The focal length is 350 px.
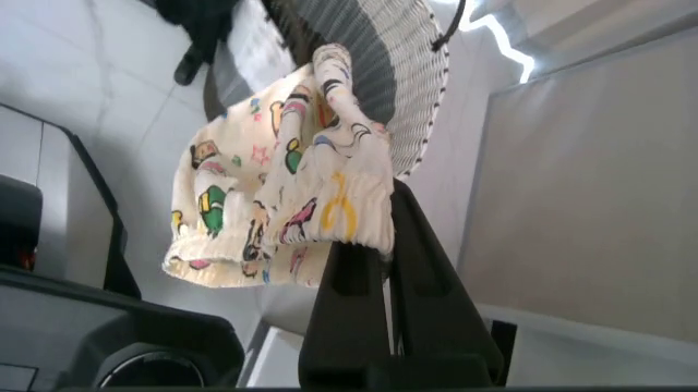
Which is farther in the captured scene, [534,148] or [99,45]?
[534,148]

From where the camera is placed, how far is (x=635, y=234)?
2.692 ft

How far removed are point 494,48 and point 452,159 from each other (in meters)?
0.476

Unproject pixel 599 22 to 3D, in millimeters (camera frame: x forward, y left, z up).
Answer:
(1043, -756, 522)

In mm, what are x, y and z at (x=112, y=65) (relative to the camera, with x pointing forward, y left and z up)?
(768, 516, 288)

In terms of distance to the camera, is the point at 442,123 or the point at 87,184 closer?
the point at 87,184

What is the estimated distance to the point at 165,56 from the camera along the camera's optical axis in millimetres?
818

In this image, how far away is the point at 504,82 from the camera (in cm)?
134.5

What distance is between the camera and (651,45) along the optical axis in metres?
0.941

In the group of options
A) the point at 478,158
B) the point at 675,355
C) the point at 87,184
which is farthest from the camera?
the point at 478,158

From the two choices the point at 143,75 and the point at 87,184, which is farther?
the point at 143,75

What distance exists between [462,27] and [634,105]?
0.593 m

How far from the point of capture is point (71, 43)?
2.419ft

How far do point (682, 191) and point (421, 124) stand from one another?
66.3 cm

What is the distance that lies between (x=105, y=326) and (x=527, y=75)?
144.8 cm

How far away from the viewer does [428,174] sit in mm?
1148

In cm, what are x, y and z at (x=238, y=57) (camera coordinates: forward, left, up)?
(53.9, 16.7, 21.4)

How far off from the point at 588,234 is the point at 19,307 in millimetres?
1081

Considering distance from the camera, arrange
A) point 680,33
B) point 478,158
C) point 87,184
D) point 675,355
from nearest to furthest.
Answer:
point 87,184 → point 675,355 → point 680,33 → point 478,158

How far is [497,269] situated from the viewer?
41.29 inches

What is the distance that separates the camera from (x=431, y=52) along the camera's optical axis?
0.625 m

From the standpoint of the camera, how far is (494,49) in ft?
4.289

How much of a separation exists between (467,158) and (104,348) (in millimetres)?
1166
